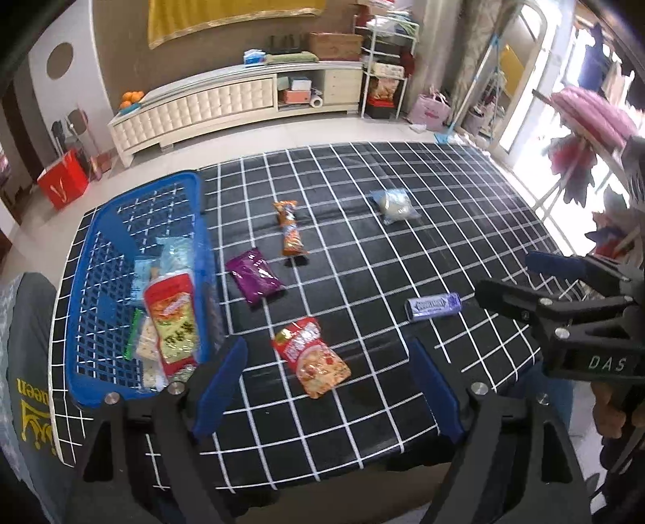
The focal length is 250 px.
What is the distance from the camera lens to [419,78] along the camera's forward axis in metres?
1.308

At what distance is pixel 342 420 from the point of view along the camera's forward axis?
24.1 cm

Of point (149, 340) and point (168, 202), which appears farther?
point (168, 202)

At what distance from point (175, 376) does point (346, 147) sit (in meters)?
0.548

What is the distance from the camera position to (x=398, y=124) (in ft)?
5.107

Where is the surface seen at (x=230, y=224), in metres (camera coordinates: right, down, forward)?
(-0.157, -0.076, 0.379)

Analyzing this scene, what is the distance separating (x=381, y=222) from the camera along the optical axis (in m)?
0.400

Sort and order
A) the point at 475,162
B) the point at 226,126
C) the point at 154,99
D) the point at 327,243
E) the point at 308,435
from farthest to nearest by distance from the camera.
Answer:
the point at 226,126
the point at 154,99
the point at 475,162
the point at 327,243
the point at 308,435

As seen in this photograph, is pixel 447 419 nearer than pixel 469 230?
Yes

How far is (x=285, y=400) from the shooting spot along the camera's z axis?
25.1 centimetres

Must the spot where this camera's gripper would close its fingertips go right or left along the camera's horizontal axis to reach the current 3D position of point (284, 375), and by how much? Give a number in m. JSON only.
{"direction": "left", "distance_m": 0.049}

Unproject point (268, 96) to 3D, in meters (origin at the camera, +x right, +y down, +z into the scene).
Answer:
(-0.373, -1.111, 1.264)

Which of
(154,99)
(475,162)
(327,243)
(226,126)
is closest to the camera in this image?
(327,243)

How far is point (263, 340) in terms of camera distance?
287 mm

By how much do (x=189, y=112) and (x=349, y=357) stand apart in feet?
5.391

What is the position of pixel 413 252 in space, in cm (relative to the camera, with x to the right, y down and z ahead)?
(13.6, -2.9, 37.2)

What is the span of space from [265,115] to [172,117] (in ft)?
2.053

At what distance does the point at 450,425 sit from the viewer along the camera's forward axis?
0.203 feet

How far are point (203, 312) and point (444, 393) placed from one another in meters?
0.164

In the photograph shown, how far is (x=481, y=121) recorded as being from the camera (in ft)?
5.286

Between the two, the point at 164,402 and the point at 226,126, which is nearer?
the point at 164,402

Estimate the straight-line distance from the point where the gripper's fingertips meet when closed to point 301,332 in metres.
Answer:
0.163

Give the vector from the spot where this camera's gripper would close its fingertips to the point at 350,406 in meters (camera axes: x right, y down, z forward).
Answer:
(0.027, 0.119, 0.120)

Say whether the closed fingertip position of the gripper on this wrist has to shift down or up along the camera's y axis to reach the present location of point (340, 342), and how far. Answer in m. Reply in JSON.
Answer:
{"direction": "down", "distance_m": 0.053}

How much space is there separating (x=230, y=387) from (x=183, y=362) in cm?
19.7

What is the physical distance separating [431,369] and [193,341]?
253mm

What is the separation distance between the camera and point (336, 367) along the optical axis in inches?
10.48
